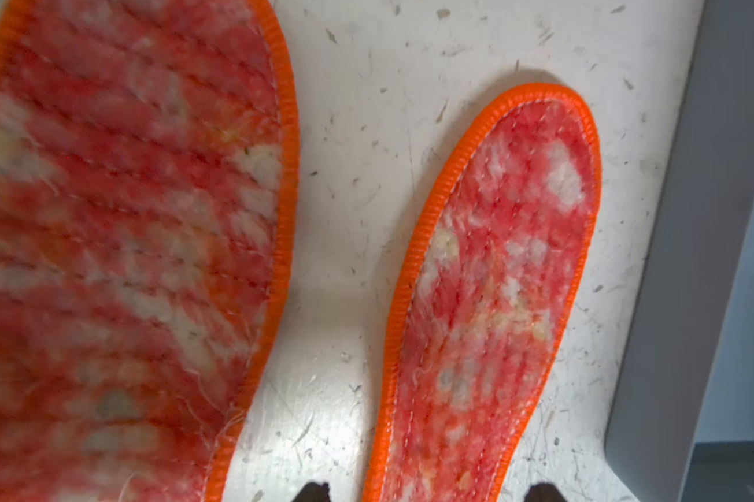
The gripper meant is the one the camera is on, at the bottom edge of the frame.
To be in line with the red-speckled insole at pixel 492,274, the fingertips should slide 2 centimeters right.
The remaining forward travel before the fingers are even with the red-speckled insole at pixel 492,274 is 6 centimeters.
